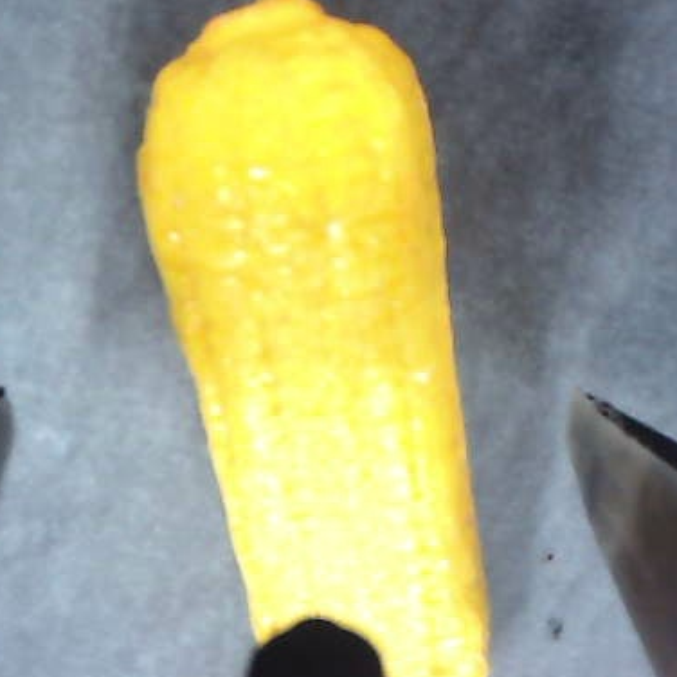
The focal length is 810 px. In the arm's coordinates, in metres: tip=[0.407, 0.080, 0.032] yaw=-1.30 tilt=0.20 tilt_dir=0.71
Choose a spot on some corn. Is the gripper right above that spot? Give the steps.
Corn: pixel (319, 366)
Spot straight below the gripper: (305, 411)
Offset right in the image ~ 0.004 m
Offset up in the image ~ 0.015 m
Image right, in the arm's axes = (cos(yaw), sin(yaw)) = (cos(-1.30), sin(-1.30)) = (0.267, -0.964)
Image up, in the arm's axes = (-sin(yaw), cos(yaw)) = (0.964, 0.267)
Move = offset right * image right + offset up * image up = 0.004 * (0.267, -0.964) + 0.015 * (0.964, 0.267) = (0.016, 0.000) m
Goal = tip + move = (0.407, 0.080) + (0.016, 0.000) = (0.423, 0.080) m
Distance to move = sqrt(0.016**2 + 0.000**2) = 0.016 m
Lined up (within 0.02 m)? 0.016 < 0.02, so yes
